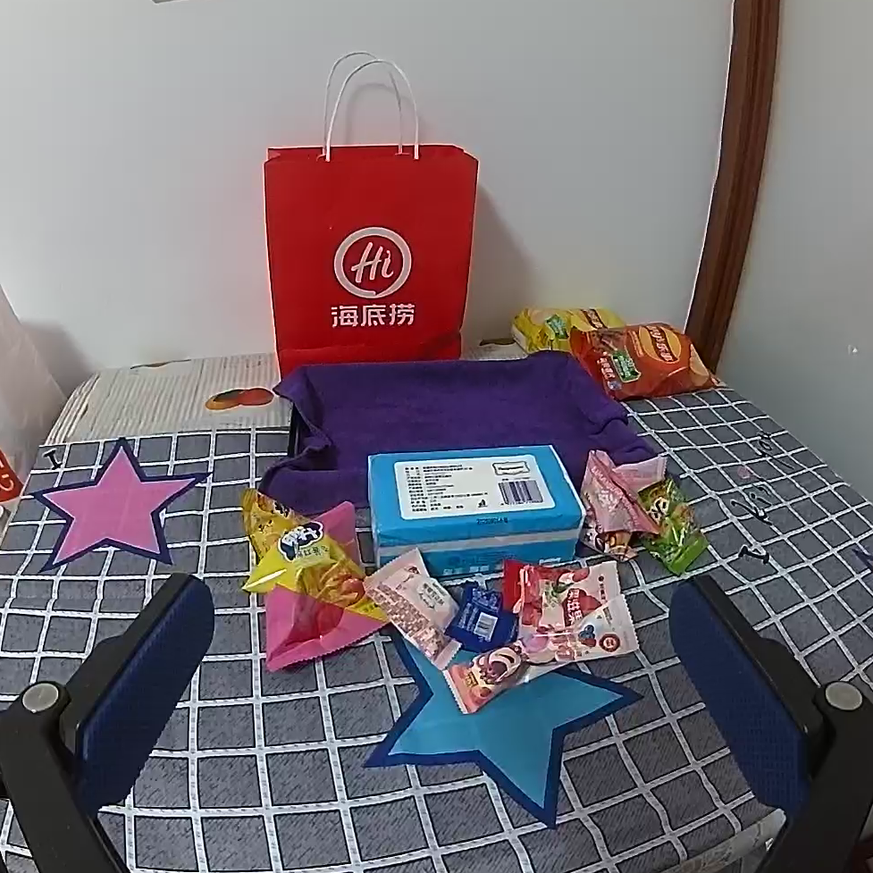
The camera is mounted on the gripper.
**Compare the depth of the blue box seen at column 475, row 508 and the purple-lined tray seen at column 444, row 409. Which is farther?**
The purple-lined tray.

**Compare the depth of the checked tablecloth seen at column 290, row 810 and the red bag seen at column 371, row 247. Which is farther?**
The red bag.

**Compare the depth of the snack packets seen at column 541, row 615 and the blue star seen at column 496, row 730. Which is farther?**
The snack packets.

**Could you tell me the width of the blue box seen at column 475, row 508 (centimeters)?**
9.9 centimeters.

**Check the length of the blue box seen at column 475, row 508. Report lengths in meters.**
0.157 meters.

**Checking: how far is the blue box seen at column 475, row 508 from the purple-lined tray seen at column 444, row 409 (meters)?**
0.230 meters.

